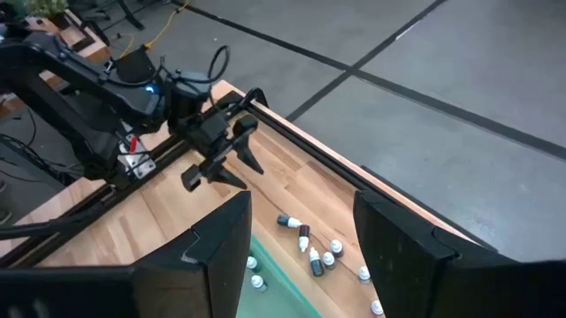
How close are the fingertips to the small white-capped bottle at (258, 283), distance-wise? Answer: 40.8 cm, roughly.
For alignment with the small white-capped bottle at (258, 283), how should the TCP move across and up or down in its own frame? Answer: Shift 4.8 cm left and 30.2 cm down.
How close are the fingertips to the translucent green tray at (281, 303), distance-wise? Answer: 42.8 cm, roughly.
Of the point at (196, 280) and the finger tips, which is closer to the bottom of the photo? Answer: The point at (196, 280) is nearer the bottom of the photo than the finger tips.
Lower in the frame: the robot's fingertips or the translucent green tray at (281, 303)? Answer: The translucent green tray at (281, 303) is lower in the frame.
